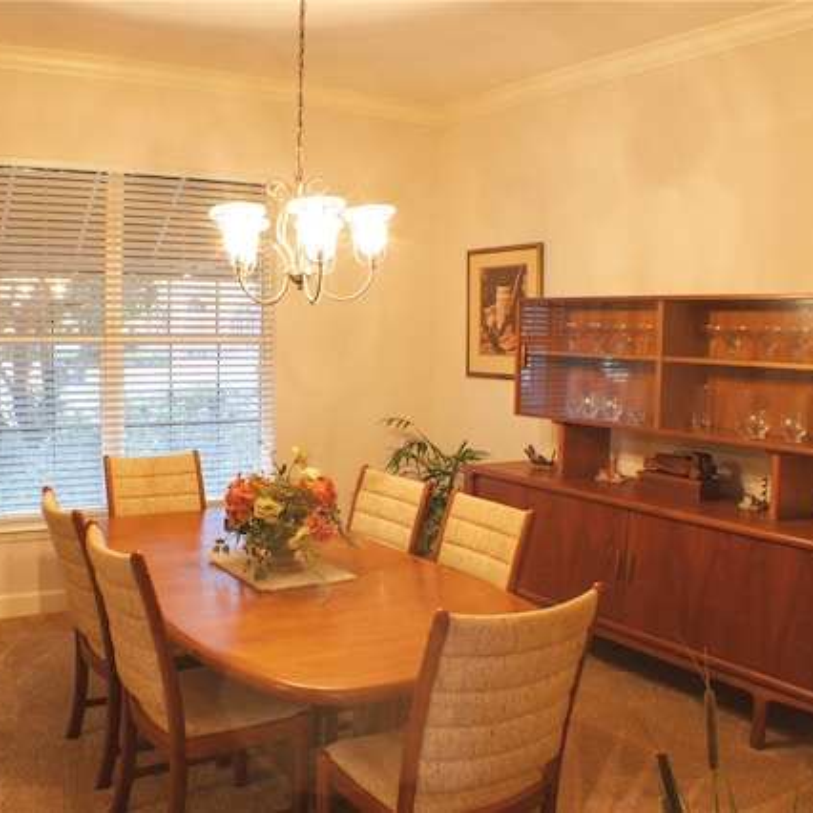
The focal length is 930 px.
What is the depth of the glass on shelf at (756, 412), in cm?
377.1
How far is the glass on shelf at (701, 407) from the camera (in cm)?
399.8
